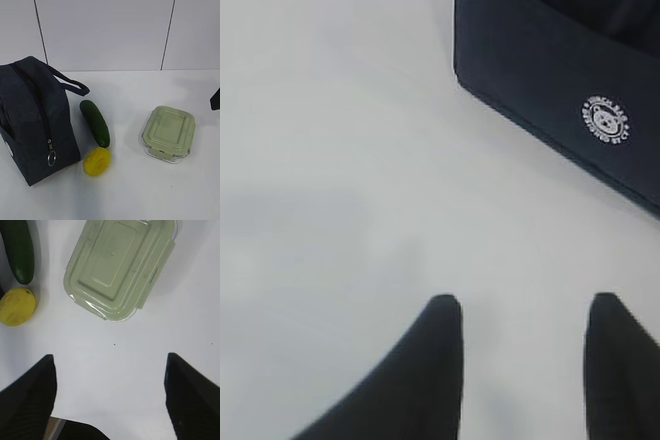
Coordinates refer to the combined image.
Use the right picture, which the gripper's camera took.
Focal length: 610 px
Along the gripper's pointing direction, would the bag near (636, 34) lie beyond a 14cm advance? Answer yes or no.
yes
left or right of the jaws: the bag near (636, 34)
right
